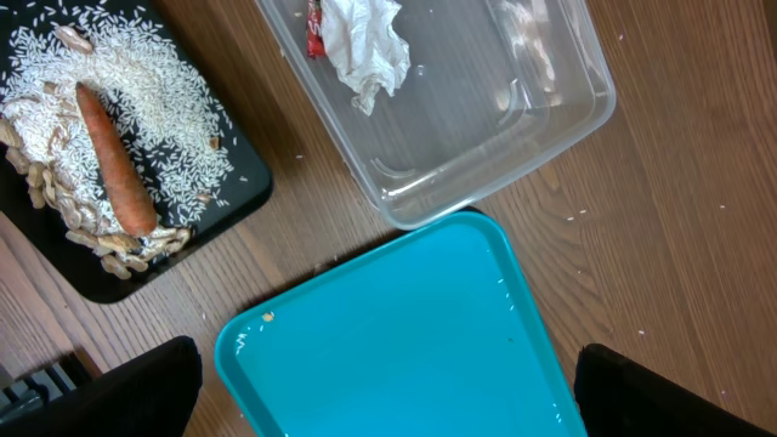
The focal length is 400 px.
Not the pixel distance, the real one: how far is the black tray at pixel (98, 285) from the carrot at pixel (128, 194), in mm? Roughly is fine. Reply in plain English.
Answer: They're about 91 mm apart.
Give me the longest visible dimension of the carrot at pixel (128, 194). Measure in mm. Roughly is fine. Reply in plain English.
Answer: Maybe 122 mm.
Please tell me the depth of the carrot at pixel (128, 194) as seen from the camera. Measure in mm. Roughly is fine. Reply in plain English.
Answer: About 311 mm.
